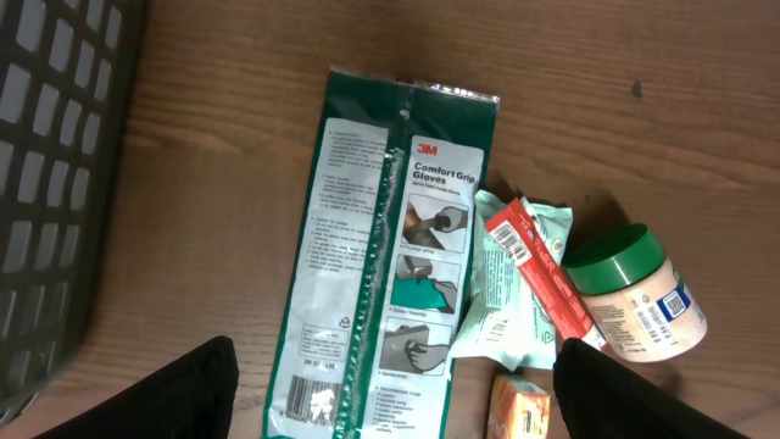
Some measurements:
Input: Filling the blank in 'the pale green pouch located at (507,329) is to the ___ of the green pack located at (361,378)', which word makes it false, right or left?
(A) left
(B) right
Output: A
Input: If you extend the line from the green pack through the orange snack packet located at (518,416) beyond the orange snack packet located at (518,416), does it keep heading right or left horizontally?
(A) left
(B) right
Output: B
Input: With y measured upward from the image's bottom edge, is the y of the pale green pouch greater than the y of the orange snack packet located at (518,416)?
(A) yes
(B) no
Output: A
Input: Which side of the pale green pouch would I tap, right or left as seen in the image, to move it closer to the barcode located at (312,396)?
(A) right
(B) left
Output: A
Input: If someone said the camera shows the barcode on the gripper's left, would you agree or disagree?
(A) disagree
(B) agree
Output: B
